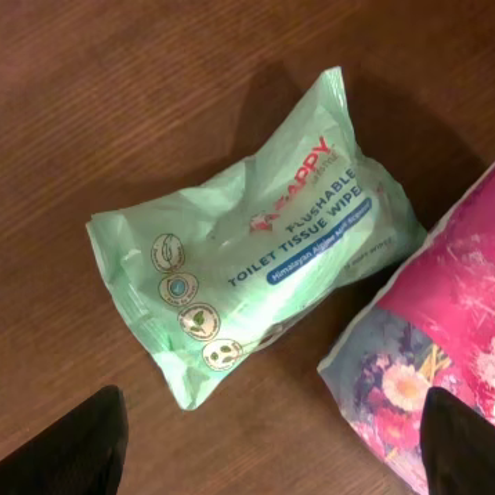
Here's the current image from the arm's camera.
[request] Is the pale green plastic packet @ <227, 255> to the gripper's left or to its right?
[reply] left
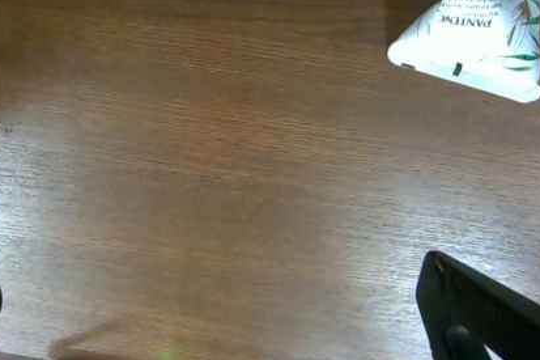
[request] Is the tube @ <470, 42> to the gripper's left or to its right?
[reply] right
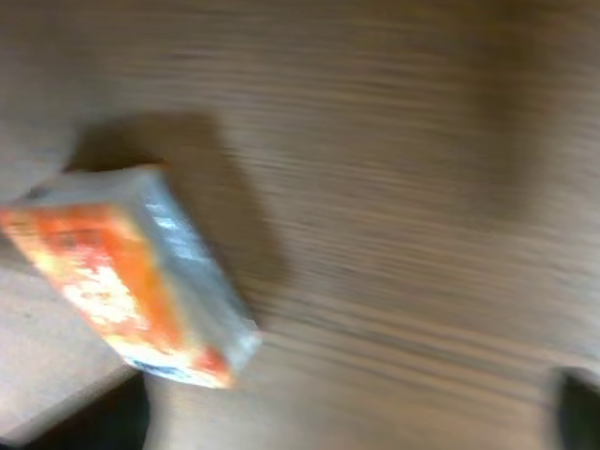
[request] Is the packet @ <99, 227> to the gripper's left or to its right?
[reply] left
